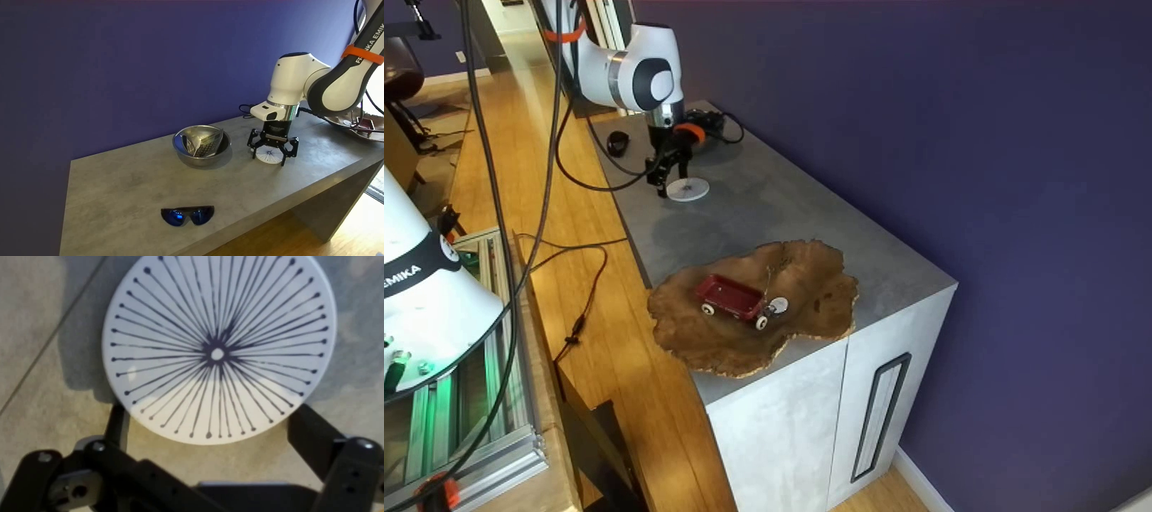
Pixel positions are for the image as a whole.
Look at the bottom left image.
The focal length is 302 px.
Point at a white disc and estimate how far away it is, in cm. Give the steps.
Position in the image: (219, 338)
Endpoints: (102, 337), (335, 337)
Size in pixels = 335 - 102 = 233 px
Real size ≈ 10.0 cm
Distance = focal length * real size / size in pixels = 302 * 10.0 / 233 = 13.0 cm
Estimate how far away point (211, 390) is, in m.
0.139
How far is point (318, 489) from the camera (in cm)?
18.2
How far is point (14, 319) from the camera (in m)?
0.136
